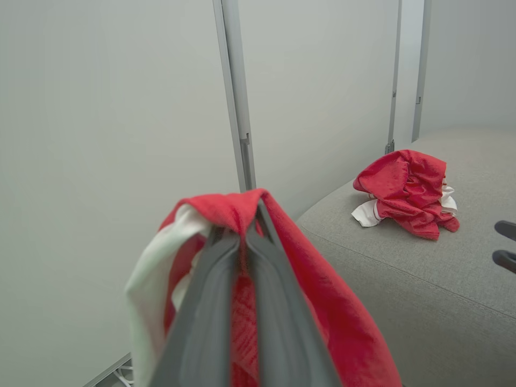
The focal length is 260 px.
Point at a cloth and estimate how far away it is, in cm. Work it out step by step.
Location: (403, 178)
Endpoints: (402, 226), (416, 151)
Size in pixels = √((416 - 402)² + (226 - 151)²) = 76 px
Physical size ≈ 13.7 cm
Distance = focal length · physical size / size in pixels = 260 · 13.7 / 76 = 46.9 cm
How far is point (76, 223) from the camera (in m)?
0.503
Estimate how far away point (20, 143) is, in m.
0.422
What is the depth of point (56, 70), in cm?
43.7
